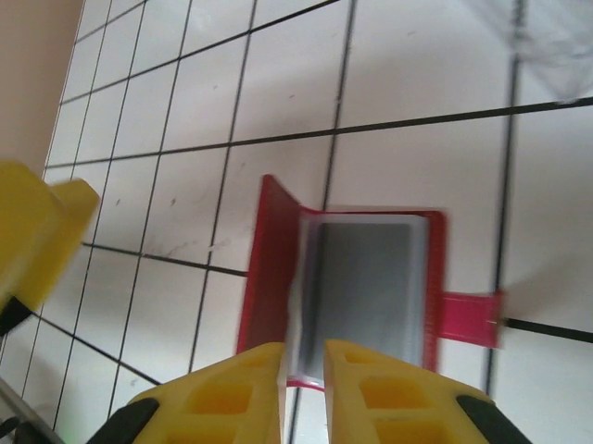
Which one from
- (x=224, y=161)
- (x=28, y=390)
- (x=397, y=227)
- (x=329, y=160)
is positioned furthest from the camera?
(x=28, y=390)

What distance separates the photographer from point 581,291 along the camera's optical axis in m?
0.147

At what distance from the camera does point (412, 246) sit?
7.42 inches

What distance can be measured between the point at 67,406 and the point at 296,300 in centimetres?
32.0

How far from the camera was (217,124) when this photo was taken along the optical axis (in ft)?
1.018

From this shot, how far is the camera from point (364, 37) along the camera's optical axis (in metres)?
0.235

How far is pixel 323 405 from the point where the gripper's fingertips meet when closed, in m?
0.131

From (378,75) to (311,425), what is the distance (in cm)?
21.1

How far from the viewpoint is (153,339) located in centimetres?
31.0

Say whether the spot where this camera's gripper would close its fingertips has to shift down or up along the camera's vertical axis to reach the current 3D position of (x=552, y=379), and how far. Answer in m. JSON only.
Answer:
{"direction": "down", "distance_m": 0.028}

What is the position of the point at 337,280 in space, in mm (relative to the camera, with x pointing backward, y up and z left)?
(-209, -31, -24)

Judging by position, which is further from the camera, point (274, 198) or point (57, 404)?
point (57, 404)

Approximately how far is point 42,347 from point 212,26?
0.416 metres

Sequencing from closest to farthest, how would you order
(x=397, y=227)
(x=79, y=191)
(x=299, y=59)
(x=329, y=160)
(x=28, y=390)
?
(x=79, y=191)
(x=397, y=227)
(x=329, y=160)
(x=299, y=59)
(x=28, y=390)

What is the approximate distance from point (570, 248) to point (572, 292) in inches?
0.72

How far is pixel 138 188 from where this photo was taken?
14.50 inches

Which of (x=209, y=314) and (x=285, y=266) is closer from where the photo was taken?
(x=285, y=266)

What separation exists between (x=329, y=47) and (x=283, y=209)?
126mm

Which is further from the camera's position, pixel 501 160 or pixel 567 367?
pixel 501 160

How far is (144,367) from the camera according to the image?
311 mm

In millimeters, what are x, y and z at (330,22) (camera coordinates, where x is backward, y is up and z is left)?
(-255, 143, -24)

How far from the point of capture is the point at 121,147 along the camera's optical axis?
406 mm

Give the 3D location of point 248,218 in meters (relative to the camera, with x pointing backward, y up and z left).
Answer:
(-0.268, 0.005, 0.035)

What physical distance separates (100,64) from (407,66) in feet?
1.455

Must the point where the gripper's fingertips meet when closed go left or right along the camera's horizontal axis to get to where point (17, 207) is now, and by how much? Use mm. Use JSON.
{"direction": "left", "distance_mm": 61}

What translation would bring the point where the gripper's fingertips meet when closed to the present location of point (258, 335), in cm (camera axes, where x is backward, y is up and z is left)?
(-9.2, -2.1, 2.1)

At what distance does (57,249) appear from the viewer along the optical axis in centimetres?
16.6
